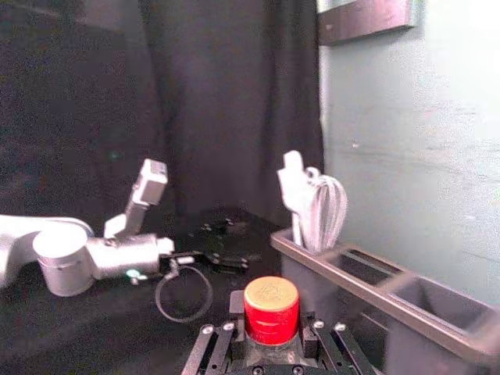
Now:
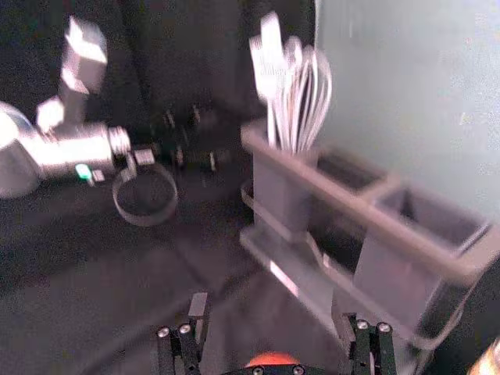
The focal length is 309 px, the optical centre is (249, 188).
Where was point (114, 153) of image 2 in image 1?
[160, 256]
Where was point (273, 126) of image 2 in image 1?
[298, 230]
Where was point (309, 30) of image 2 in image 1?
[321, 147]
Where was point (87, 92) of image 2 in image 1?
[147, 207]
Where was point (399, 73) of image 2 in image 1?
[405, 180]
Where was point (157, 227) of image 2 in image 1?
[194, 326]
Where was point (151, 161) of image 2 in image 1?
[193, 262]
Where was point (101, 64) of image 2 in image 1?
[162, 185]
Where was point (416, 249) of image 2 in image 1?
[432, 330]
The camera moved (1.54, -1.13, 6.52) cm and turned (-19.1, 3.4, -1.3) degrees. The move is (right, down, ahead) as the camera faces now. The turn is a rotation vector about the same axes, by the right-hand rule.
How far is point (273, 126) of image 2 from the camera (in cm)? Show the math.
Match in image 1: (298, 230)
Lens distortion: small
Corrected for the turn = (298, 230) rotated by (19.1, -3.4, 1.3) degrees = (280, 127)
Parallax in x = 280 - 273 = 7 px, too small to triangulate
Depth: about 32.3 cm
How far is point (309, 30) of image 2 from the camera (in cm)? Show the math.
Match in image 1: (321, 147)
Lens distortion: small
Corrected for the turn = (321, 147) rotated by (19.1, -3.4, 1.3) degrees = (311, 36)
Parallax in y = 36 - 30 = 6 px, too small to triangulate
Depth: about 83.5 cm
